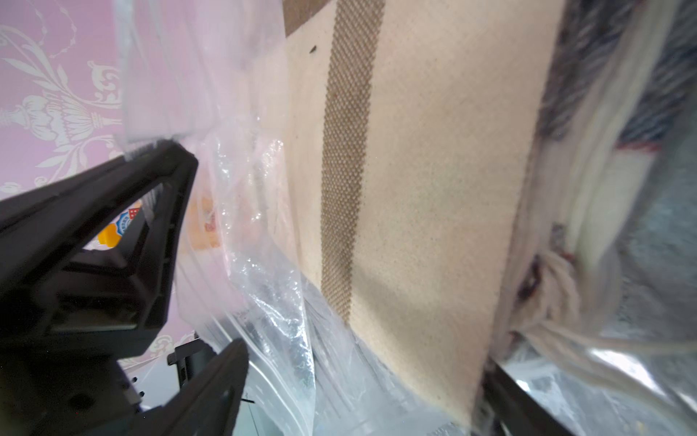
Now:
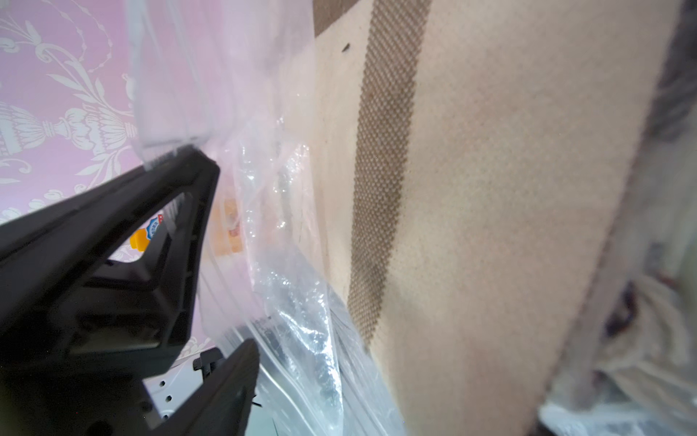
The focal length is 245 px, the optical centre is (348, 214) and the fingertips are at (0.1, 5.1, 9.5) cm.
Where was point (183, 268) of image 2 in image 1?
[160, 255]
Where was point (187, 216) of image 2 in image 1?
[165, 205]
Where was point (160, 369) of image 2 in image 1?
[136, 351]
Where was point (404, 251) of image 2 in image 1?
[366, 236]
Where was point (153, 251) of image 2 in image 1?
[129, 241]
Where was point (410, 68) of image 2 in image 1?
[367, 73]
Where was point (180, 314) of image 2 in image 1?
[158, 299]
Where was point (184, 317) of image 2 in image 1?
[161, 301]
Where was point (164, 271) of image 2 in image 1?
[141, 259]
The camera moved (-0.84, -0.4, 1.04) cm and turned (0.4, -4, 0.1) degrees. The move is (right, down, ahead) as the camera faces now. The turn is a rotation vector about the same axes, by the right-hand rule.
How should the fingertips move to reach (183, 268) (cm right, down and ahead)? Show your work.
In image 1: (160, 255)
Lens distortion: small
Without the rotation = (160, 255) rotated by (-0.4, 4, -0.1) degrees = (186, 255)
Disparity in y = 255 - 268 = -13 px
Pixels from centre = 255 - 214 = 41 px
Depth = (focal length * move down - pixels from centre * move ahead) / disparity = (245 * (-0.4) - 41 * 1.04) / (-13) = (-98 - 42.64) / (-13) = -140.64 / (-13) = 10.8 cm
Right of the camera ~ -7.3 cm
Down from the camera ~ 2.2 cm
From the fingertips = (right, down, depth) - fingertips = (-7.3, 2.2, 10.8) - (0.1, 5.1, 9.5) = (-7.4, -2.9, 1.3) cm
If I closed now, would that point be between the fingertips? no
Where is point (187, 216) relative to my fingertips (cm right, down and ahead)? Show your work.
In image 1: (165, 205)
Lens distortion: small, but non-square pixels can throw off triangulation
Depth by eye ~ 11.5 cm
Right of the camera = (x - centre x) * depth / focal length = (187 - 348) * 11.5 / 245 = -7.6 cm
Down from the camera = (y - centre y) * depth / focal length = (216 - 214) * 11.5 / 245 = 0.1 cm
From the fingertips = (right, down, depth) - fingertips = (-7.6, 0.1, 11.5) - (0.1, 5.1, 9.5) = (-7.7, -5.0, 2.0) cm
If I closed now, would that point be between the fingertips? no
